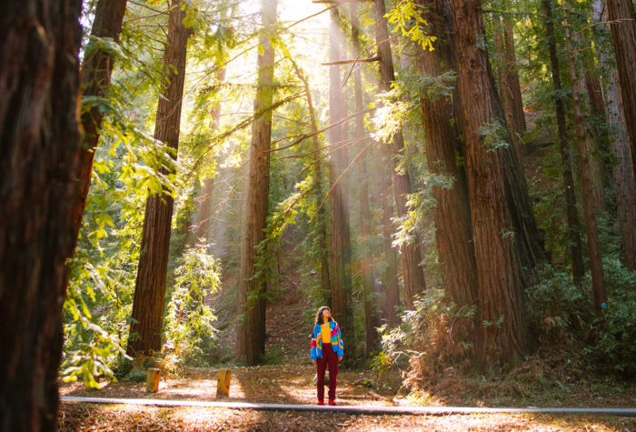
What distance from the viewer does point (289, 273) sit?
25938 mm

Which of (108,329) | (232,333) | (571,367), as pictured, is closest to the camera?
(571,367)

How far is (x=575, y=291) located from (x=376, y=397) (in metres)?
4.28

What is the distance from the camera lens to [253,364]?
46.7 ft

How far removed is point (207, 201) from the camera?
61.5ft

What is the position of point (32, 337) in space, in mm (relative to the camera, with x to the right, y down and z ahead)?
(-1397, 595, 2170)

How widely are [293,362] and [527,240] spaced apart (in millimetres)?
10589

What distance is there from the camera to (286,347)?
61.6 ft

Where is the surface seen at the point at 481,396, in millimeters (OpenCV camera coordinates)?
(2685, 2961, 7270)

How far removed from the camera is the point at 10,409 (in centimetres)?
199

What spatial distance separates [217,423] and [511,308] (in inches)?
210

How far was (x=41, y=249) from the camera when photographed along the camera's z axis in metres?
2.29

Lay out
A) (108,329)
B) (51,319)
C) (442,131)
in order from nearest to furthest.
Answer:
(51,319)
(442,131)
(108,329)

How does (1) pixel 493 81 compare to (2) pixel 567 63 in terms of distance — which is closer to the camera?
(1) pixel 493 81

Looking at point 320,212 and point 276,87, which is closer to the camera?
point 276,87

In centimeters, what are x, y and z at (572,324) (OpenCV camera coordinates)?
(488, 207, 851)

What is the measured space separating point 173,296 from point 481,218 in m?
7.17

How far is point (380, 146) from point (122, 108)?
983cm

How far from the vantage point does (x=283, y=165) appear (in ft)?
67.9

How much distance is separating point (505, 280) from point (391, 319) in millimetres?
6031

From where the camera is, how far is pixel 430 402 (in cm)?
747

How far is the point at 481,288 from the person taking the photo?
816cm

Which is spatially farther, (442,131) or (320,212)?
(320,212)
